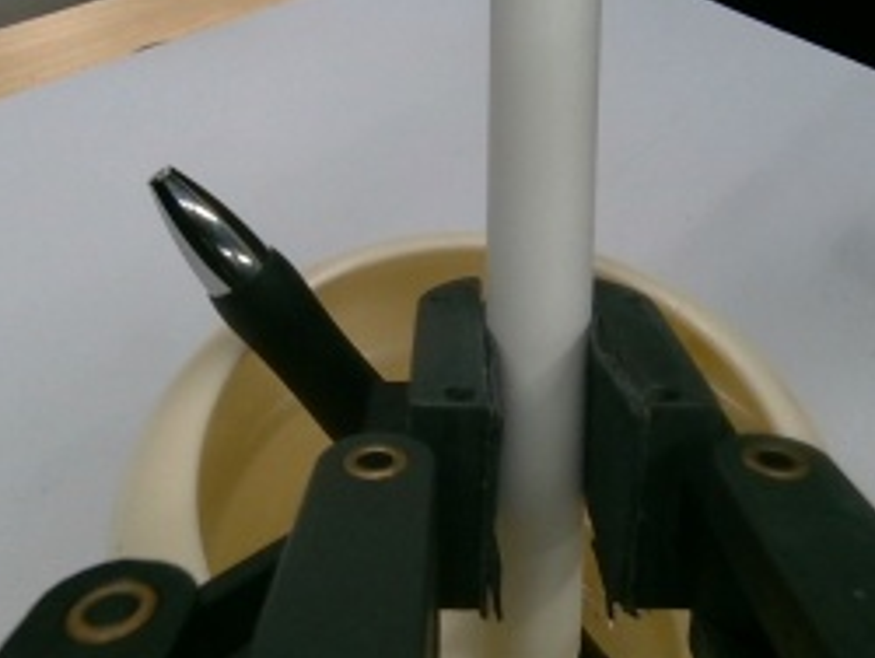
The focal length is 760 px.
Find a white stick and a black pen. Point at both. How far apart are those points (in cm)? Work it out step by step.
White stick: at (558, 117), depth ≈ 8.4 cm
Black pen: at (264, 302), depth ≈ 9.7 cm
Difference in the image plane ≈ 4.1 cm
Depth difference = 9.7 - 8.4 = 1.3 cm
Straight-line distance = √(difference in the image plane² + depth difference²) = √(4.1² + 1.3²) = 4.3 cm
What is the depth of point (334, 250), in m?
0.267
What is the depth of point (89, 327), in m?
0.235
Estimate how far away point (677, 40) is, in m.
0.399
